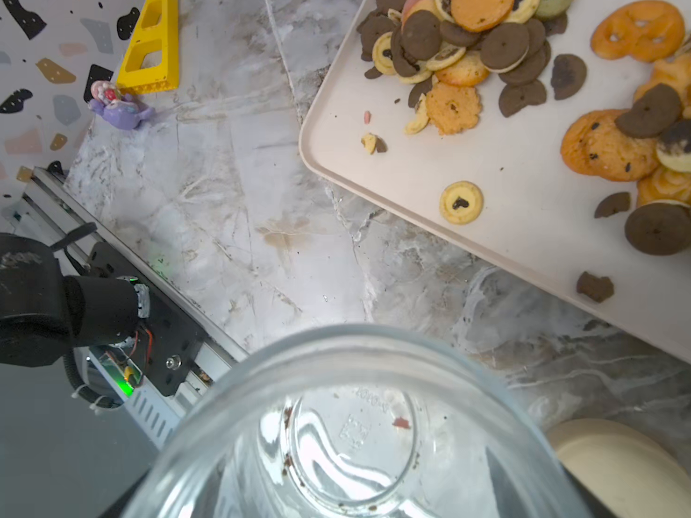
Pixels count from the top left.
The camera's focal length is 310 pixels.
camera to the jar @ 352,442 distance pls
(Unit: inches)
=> 9.5 in.
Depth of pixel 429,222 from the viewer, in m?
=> 0.241 m.
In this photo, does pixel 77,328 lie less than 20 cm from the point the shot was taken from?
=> No.
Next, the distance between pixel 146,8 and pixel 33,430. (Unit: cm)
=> 50.7 cm.
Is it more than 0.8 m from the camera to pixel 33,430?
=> No.
